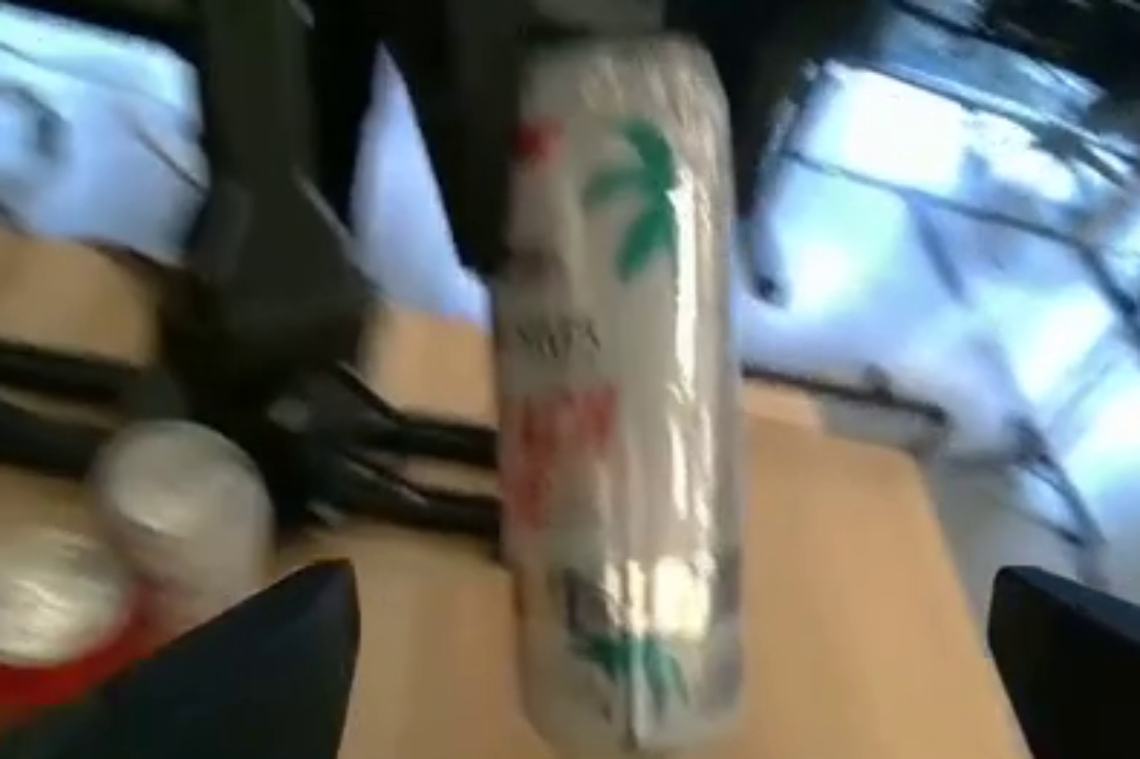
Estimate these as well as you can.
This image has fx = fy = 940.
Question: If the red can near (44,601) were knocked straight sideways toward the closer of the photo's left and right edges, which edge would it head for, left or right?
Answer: Left

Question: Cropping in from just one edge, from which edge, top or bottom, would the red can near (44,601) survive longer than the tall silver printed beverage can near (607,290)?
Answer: Top

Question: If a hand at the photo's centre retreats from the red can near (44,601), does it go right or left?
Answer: Right

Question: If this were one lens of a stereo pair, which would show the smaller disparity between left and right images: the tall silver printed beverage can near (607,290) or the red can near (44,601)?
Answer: The red can

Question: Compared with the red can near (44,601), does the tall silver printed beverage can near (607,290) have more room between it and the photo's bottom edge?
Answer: Yes

